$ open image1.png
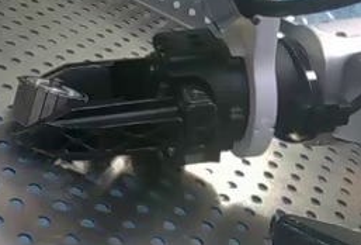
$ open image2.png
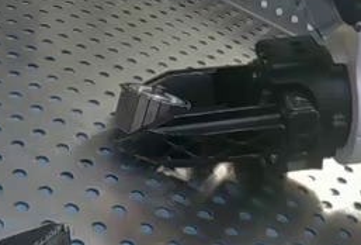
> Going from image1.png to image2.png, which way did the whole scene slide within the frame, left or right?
Right.
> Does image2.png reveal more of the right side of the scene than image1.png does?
No.
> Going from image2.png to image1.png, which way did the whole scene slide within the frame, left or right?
Left.
